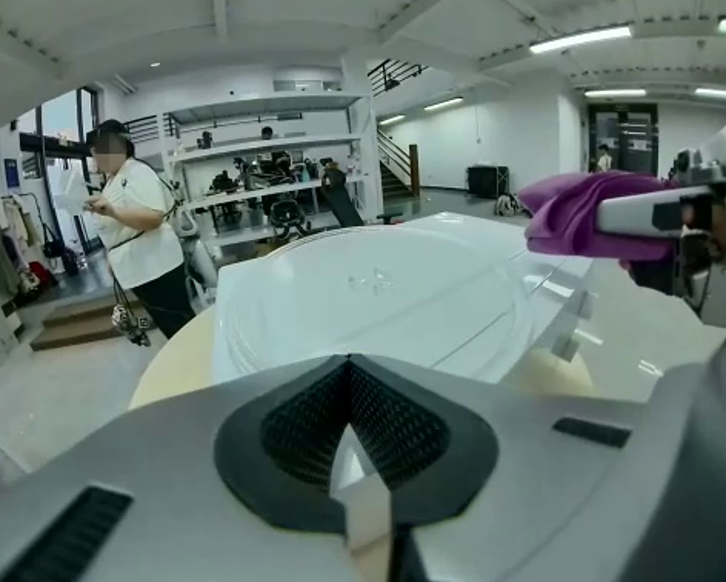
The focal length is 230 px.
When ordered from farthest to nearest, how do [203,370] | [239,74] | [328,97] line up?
1. [239,74]
2. [328,97]
3. [203,370]

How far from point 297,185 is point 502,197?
4.112 metres

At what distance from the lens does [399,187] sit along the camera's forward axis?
527.6cm

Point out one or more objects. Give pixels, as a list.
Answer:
- cloth (588,210)
- round clear glass turntable plate (376,288)

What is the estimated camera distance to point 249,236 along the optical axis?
75.54 inches

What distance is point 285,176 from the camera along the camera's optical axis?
2065 mm

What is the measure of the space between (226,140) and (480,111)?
709.4 centimetres

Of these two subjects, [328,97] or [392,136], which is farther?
[392,136]

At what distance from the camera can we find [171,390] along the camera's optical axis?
1.374 ft

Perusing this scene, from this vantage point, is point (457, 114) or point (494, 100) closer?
point (494, 100)

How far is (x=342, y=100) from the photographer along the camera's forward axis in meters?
1.887

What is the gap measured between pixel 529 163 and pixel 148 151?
10.227 metres

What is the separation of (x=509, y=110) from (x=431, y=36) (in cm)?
263.8

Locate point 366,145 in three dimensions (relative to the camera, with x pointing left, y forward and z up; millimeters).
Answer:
(-64, 2215, 1579)

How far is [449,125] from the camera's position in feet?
15.040

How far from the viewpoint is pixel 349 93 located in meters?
1.736

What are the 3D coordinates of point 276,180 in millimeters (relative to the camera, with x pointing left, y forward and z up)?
(849, 1989, 1058)

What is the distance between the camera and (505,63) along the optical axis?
2277mm
